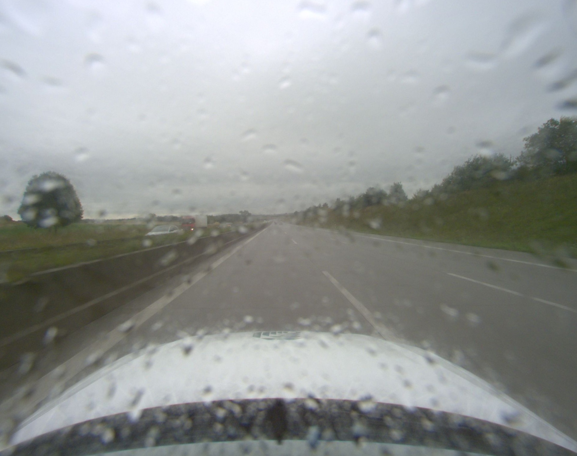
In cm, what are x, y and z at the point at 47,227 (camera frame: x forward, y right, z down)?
(4547, -3933, -10)

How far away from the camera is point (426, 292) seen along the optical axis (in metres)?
6.40

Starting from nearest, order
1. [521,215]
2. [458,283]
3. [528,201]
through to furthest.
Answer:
[458,283]
[521,215]
[528,201]

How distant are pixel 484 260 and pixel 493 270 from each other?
257 centimetres

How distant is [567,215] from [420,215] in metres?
20.0

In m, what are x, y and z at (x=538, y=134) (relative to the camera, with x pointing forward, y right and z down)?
(29.09, 23.66, -8.86)

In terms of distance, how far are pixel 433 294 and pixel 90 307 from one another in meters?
6.36

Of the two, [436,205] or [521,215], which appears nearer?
[521,215]

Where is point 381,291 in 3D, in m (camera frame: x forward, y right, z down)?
(6.53, 2.00, 1.35)

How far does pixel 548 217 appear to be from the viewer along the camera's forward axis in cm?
2037

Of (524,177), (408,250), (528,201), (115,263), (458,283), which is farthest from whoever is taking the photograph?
(524,177)

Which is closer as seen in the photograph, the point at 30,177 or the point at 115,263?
the point at 115,263

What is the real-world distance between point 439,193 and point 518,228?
28.8 metres

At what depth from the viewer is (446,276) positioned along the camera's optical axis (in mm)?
8136

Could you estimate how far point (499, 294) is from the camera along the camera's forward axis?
6228 mm

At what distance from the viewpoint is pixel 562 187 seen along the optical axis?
23.6 meters

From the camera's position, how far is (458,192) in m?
41.7

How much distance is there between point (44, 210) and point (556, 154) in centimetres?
6005

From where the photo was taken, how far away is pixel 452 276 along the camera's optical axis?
317 inches

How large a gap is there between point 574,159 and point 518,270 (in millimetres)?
24161

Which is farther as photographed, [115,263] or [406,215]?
[406,215]

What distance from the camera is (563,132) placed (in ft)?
91.9

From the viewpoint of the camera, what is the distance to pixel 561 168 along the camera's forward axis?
27308mm
